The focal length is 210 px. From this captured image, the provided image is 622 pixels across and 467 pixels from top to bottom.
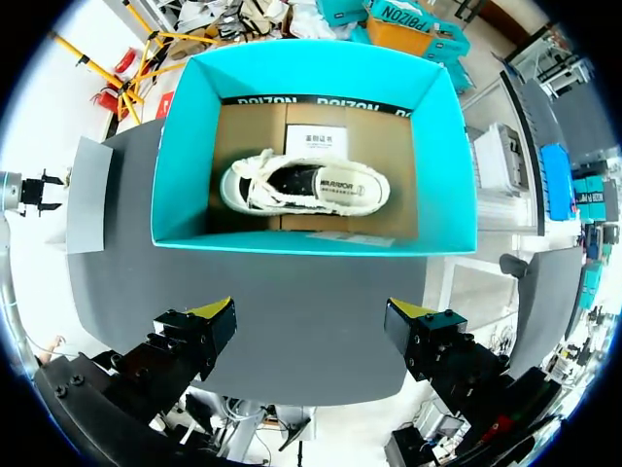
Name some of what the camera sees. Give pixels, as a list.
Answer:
- teal box (302,244)

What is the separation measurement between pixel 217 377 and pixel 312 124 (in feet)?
1.93

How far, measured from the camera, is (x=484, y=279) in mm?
492

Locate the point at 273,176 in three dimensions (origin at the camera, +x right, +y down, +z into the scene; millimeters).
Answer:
(-52, -75, 277)

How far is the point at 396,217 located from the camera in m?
0.34

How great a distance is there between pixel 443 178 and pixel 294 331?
368mm

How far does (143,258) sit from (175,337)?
431 mm

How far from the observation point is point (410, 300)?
35.3 cm

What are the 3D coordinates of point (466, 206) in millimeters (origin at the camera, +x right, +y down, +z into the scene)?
(203, -31, 211)

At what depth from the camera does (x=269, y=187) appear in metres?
0.26

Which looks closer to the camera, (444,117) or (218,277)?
(444,117)

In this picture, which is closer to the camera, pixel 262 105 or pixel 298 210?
pixel 298 210

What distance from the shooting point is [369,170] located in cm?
29.2

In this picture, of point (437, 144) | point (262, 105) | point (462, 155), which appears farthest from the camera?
point (262, 105)

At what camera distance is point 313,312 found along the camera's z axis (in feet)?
1.16

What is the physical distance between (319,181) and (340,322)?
257mm

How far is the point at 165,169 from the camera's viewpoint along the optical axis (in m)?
0.21

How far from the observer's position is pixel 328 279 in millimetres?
352
